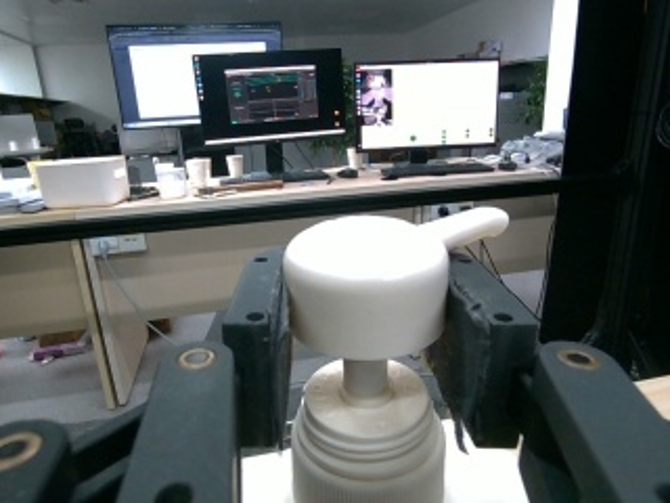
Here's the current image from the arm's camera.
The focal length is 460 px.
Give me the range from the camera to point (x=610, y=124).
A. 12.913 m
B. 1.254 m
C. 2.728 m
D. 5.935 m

B

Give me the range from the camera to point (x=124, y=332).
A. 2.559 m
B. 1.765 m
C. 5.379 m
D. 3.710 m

B

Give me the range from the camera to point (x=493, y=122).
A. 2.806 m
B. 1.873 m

B

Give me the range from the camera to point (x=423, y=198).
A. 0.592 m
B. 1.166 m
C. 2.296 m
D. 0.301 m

B

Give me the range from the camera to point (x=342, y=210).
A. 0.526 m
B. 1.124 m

B

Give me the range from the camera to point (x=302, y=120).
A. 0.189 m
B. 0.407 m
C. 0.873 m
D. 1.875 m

D

